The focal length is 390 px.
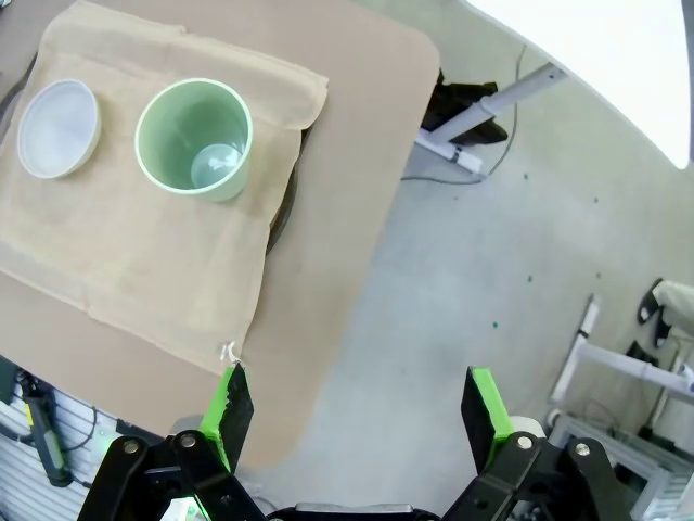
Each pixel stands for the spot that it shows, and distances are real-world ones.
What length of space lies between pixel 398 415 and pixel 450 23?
161.5cm

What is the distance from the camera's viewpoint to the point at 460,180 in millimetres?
1449

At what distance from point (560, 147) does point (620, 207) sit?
0.478 metres

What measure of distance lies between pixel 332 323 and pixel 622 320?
1856mm

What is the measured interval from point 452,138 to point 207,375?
4.053 feet

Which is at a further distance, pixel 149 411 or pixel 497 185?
pixel 497 185

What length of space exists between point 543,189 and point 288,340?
1.462m

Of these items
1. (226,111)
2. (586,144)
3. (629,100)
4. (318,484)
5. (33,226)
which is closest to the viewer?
(226,111)

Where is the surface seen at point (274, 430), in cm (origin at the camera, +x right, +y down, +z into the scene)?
(-9.5, 19.7, 45.0)

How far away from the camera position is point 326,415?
4.577 feet

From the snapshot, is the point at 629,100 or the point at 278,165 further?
the point at 629,100

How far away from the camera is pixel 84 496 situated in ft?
1.745

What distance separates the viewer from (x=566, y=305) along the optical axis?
1574 millimetres

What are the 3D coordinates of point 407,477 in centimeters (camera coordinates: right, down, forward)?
(23.1, 86.5, 147.7)

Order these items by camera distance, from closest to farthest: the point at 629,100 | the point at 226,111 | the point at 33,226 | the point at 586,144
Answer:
the point at 226,111 < the point at 33,226 < the point at 629,100 < the point at 586,144

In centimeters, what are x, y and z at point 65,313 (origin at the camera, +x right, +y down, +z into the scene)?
(-35.2, 5.3, 39.2)

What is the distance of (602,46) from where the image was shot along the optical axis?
52.8 cm

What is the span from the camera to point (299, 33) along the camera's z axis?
1.383 feet

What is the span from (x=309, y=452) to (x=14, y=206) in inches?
51.77

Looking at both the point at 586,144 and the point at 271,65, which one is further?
the point at 586,144

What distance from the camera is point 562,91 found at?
152.6 cm

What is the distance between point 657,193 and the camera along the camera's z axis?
168.5 centimetres

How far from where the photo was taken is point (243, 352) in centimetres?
43.8
